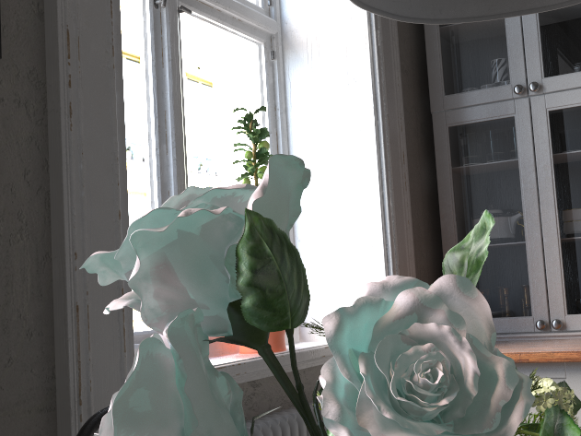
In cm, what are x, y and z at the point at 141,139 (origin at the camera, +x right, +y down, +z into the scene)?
(-144, -76, 795)

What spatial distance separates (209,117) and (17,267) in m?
7.60

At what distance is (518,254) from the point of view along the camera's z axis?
3107mm

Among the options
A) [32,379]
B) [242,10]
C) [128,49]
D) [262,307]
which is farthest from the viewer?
[128,49]

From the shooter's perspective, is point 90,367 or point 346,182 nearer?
point 90,367

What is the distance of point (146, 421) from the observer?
0.29 meters

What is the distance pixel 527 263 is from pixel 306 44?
119 cm

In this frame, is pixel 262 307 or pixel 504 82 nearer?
pixel 262 307

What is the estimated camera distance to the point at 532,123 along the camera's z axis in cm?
342

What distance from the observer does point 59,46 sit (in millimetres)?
1584

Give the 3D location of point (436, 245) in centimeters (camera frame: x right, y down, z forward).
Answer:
(61, 12, 339)

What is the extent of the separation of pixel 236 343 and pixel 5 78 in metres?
1.30

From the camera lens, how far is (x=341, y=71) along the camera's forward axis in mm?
3027

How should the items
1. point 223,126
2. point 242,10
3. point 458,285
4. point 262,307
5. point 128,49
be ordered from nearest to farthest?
point 458,285 < point 262,307 < point 242,10 < point 128,49 < point 223,126

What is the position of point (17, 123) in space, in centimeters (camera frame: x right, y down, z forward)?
(-50, -17, 152)

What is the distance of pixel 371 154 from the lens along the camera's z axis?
295 centimetres

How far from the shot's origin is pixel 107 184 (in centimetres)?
167

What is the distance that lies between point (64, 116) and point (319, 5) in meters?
1.71

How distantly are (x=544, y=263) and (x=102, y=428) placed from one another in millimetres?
2946

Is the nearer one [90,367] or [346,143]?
[90,367]

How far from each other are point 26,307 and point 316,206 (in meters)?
1.67

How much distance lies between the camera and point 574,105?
3.02 m

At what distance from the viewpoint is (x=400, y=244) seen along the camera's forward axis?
298cm
